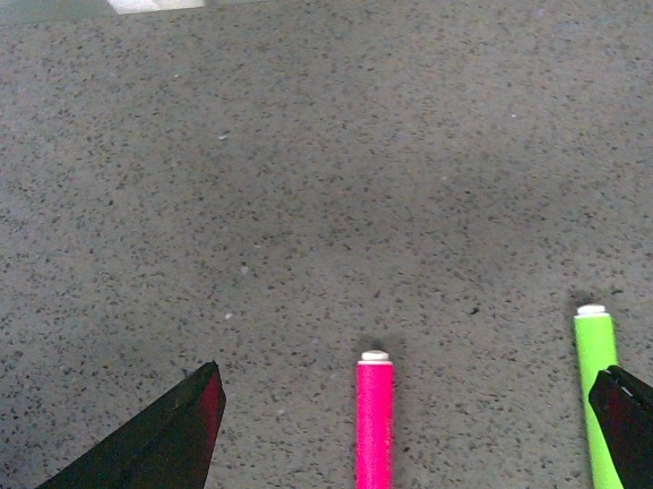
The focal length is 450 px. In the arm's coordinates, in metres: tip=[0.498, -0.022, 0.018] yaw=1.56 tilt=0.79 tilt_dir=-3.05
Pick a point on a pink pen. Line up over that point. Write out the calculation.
Pink pen: at (374, 446)
Spot straight below the gripper: (399, 387)
Error right in the image ≈ -0.011 m
Error up in the image ≈ -0.025 m
Image right, in the arm's axes = (cos(yaw), sin(yaw)) = (cos(1.56), sin(1.56)) = (0.011, 1.000)
Image up, in the arm's axes = (-sin(yaw), cos(yaw)) = (-1.000, 0.011)
Move = error right × image right + error up × image up = -0.011 × (0.011, 1.000) + (-0.025) × (-1.000, 0.011) = (0.025, -0.011) m
Goal = tip + move = (0.498, -0.022) + (0.025, -0.011) = (0.523, -0.033) m
Length of the move = √(0.025² + (-0.011)²) = 0.027 m
Lined up before the move (within 0.02 m)? 0.027 ≥ 0.02, so no
